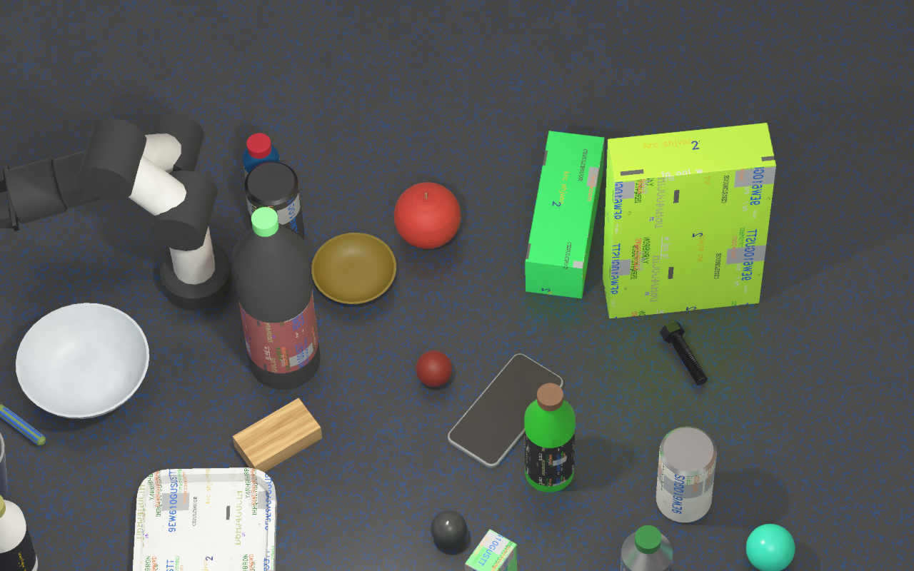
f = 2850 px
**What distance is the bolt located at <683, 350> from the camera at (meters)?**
The distance between the camera and the bolt located at <683, 350> comes out to 3.48 meters.

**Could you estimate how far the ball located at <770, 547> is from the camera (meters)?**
As far as I can tell, the ball located at <770, 547> is 3.29 meters from the camera.

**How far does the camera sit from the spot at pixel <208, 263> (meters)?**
The distance from the camera to the spot at pixel <208, 263> is 3.51 meters.

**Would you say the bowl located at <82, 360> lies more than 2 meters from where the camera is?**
Yes

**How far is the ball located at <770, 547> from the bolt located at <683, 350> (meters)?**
The distance of the ball located at <770, 547> from the bolt located at <683, 350> is about 0.30 meters.

